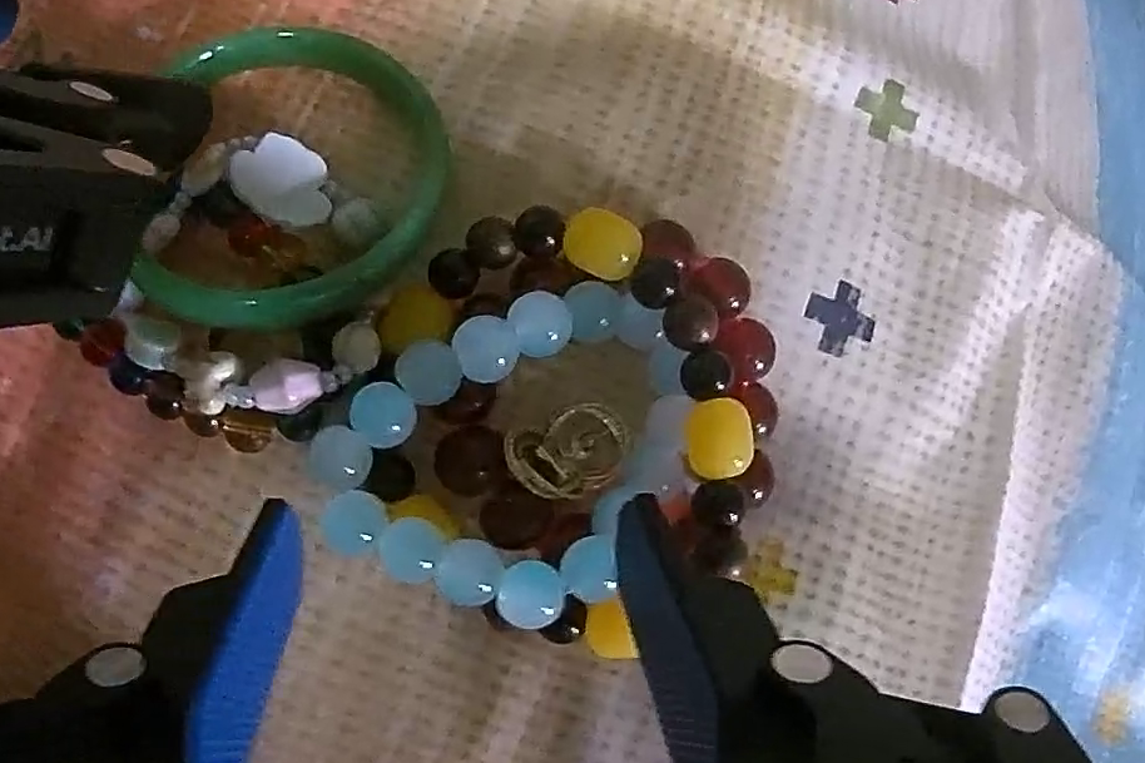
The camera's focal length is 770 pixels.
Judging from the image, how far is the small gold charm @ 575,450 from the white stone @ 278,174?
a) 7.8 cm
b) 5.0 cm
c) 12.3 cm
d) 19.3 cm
a
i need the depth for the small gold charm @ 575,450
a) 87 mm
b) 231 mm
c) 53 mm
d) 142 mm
d
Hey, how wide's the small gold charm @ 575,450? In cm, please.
1.6 cm
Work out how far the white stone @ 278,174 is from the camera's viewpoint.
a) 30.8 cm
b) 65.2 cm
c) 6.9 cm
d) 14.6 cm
d
